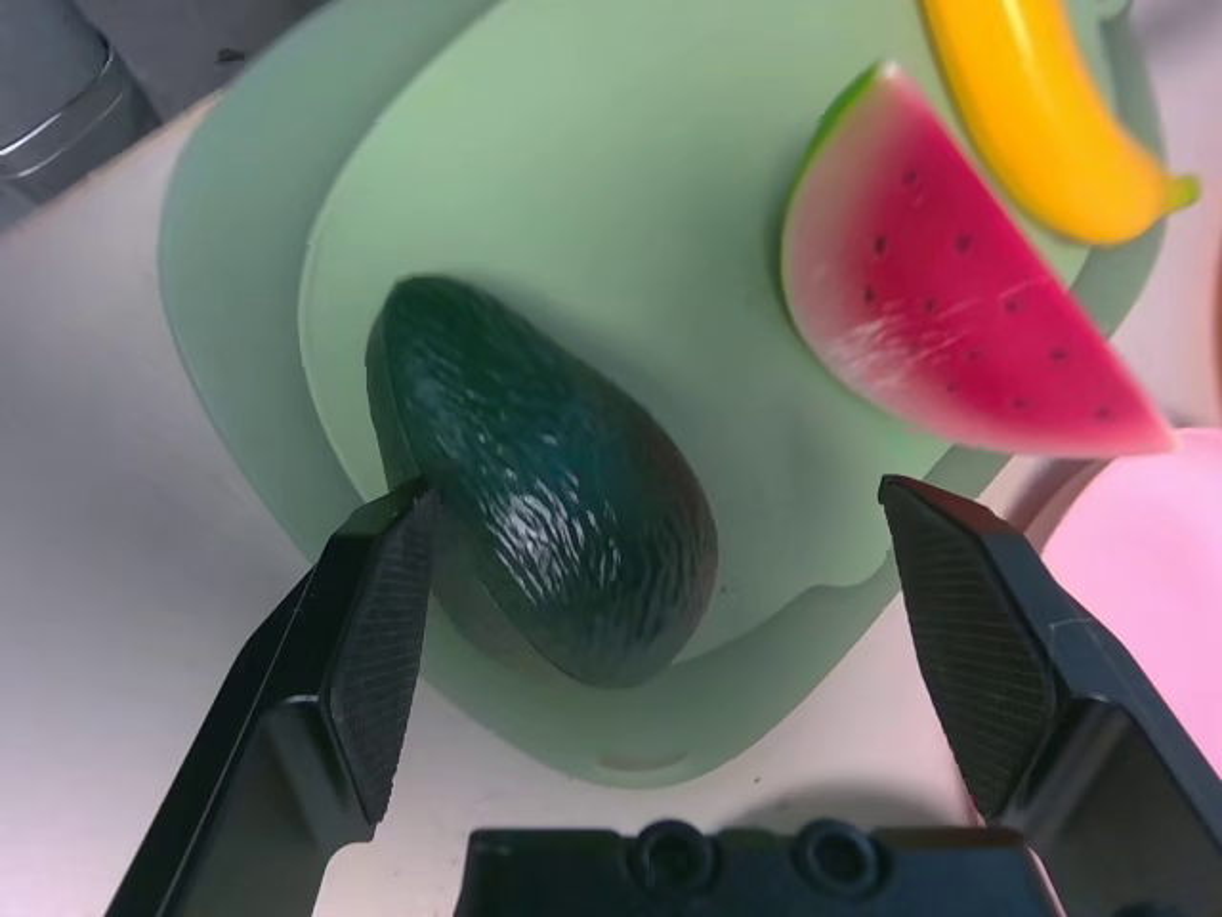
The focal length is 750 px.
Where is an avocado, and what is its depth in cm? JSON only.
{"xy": [554, 505], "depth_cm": 12.9}
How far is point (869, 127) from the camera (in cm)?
15.9
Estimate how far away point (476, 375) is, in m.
0.133
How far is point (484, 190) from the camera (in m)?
0.174
